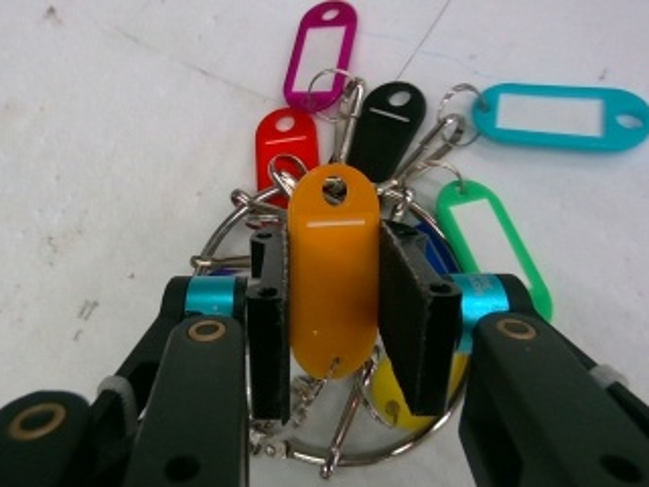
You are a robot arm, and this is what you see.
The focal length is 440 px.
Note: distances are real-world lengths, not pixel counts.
**How far is point (510, 96) from point (49, 437)? Roughly is fine. Tell me briefly.**
6 inches or so.

**Where in the image can you see an orange tag?**
(331, 268)

**What depth does the camera see point (422, 130) at? Roughly is fine. Tell me briefly.**
Estimated at 6 inches.

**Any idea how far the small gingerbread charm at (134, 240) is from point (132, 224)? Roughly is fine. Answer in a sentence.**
I can't answer that: there isn't a small gingerbread charm in the photo.

